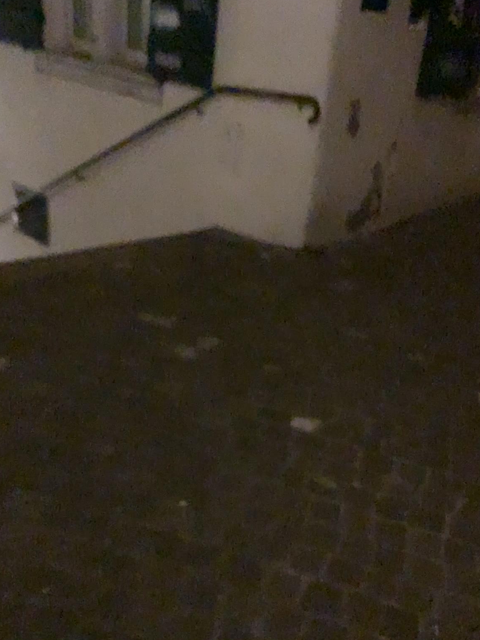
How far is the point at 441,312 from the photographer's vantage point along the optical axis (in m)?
3.44

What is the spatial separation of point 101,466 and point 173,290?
149cm

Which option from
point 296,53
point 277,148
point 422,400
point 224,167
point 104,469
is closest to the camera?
point 104,469

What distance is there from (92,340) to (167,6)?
8.34 ft

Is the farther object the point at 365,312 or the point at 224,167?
the point at 224,167

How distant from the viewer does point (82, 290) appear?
3334 mm

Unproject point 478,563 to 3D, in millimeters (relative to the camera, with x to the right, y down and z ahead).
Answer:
(647, 660, 1820)

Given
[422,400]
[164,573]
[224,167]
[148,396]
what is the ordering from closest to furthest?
[164,573], [148,396], [422,400], [224,167]

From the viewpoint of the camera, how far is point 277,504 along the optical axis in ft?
6.41

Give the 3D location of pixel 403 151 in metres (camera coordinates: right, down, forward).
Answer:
(1.13, -1.16, 4.71)

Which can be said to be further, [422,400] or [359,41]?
[359,41]

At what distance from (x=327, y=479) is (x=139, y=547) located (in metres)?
0.65

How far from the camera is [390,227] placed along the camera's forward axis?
15.6ft

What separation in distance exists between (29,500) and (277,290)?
1921 mm

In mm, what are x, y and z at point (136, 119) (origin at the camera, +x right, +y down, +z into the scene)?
(-759, -1457, 4971)

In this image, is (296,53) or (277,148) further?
(277,148)

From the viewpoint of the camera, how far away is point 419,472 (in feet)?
7.12

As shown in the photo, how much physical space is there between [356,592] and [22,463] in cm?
105

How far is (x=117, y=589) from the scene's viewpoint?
1.61 meters

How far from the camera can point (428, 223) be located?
4925 mm

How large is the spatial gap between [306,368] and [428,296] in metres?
1.21

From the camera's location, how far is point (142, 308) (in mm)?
3162

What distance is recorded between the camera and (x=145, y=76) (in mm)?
4678
